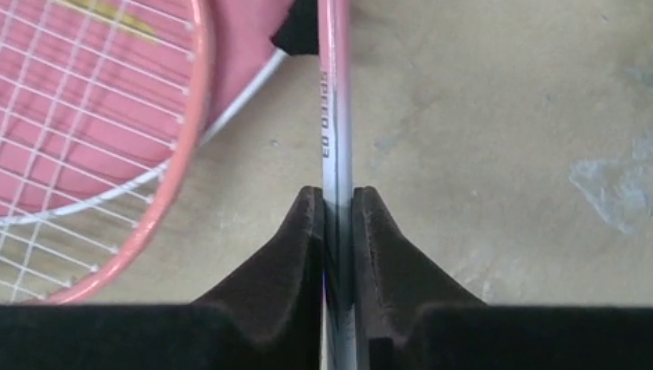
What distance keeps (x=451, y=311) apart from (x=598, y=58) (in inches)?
7.32

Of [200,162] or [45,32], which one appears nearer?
[45,32]

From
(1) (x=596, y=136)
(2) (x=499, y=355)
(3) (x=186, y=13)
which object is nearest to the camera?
(2) (x=499, y=355)

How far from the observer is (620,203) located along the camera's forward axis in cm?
20.7

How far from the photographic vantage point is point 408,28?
19.3 cm

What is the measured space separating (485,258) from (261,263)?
135 mm

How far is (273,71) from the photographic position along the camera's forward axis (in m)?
0.199

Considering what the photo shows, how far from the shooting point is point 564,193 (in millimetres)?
206

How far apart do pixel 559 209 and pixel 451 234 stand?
0.126 feet

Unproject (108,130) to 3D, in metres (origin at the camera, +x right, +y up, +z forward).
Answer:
(-0.067, 0.017, 0.187)

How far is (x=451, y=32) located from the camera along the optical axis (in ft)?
0.634

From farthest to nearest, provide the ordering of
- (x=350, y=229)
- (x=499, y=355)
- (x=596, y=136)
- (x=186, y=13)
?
(x=596, y=136) > (x=186, y=13) > (x=350, y=229) > (x=499, y=355)

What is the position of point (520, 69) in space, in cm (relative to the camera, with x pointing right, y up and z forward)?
(6.5, 3.8, 19.6)

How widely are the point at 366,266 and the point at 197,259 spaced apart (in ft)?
0.437

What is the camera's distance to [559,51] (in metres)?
0.194

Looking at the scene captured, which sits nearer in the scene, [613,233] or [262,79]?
[262,79]

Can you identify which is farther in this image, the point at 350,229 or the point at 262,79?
the point at 262,79

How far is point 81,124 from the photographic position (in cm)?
18.7

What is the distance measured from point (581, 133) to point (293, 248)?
0.138m

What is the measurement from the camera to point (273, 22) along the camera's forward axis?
176mm

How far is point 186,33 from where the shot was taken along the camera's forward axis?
0.180 m

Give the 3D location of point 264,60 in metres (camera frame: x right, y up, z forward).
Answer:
(-0.019, 0.038, 0.180)
